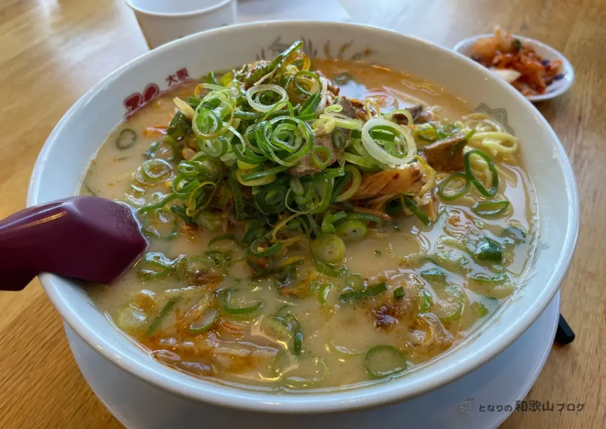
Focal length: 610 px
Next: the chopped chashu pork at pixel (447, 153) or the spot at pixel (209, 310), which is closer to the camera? the spot at pixel (209, 310)
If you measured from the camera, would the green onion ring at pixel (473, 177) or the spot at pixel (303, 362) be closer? the spot at pixel (303, 362)
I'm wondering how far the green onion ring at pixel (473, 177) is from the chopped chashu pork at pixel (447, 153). 1.6 centimetres
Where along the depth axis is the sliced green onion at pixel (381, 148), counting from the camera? 24.7 centimetres
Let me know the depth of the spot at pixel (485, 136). 28.6 centimetres
